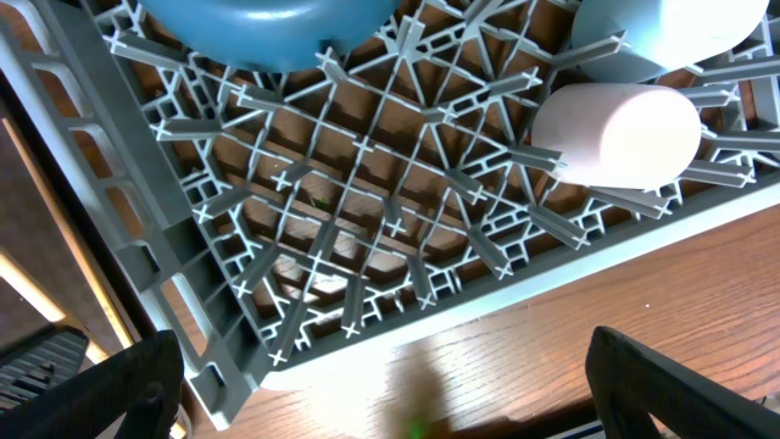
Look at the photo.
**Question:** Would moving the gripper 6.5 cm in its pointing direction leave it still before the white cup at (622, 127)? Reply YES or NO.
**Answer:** YES

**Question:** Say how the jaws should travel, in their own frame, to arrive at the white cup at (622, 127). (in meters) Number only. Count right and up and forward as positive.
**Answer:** (0.130, 0.027, 0.148)

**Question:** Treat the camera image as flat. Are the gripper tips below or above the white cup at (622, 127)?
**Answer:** below

